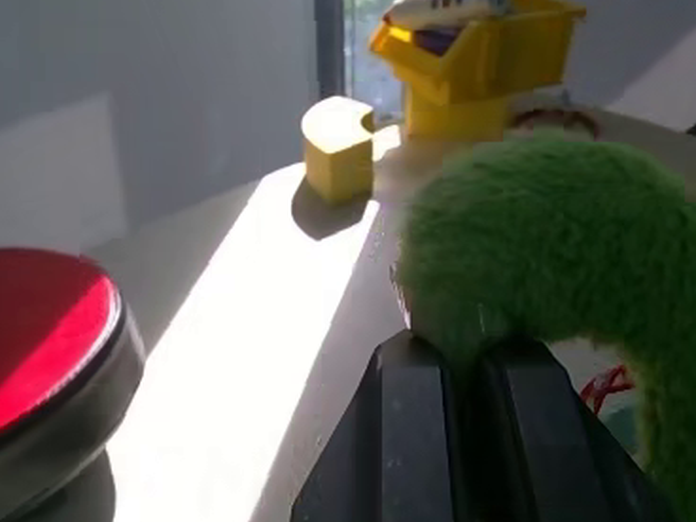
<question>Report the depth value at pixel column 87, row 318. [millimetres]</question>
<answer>around 347 mm</answer>
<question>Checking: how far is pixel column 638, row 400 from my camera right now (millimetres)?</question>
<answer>around 100 mm</answer>
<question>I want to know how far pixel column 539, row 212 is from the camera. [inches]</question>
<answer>around 3.6 in</answer>
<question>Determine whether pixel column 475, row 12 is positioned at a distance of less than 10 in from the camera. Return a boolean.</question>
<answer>false</answer>
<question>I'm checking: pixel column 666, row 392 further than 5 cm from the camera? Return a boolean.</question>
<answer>true</answer>
